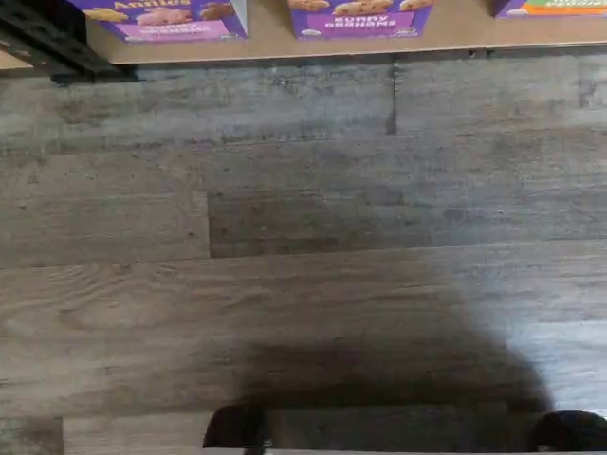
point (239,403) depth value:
72.8 cm
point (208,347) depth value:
72.8 cm
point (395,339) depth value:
71.7 cm
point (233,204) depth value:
72.1 cm
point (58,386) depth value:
73.6 cm
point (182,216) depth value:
72.5 cm
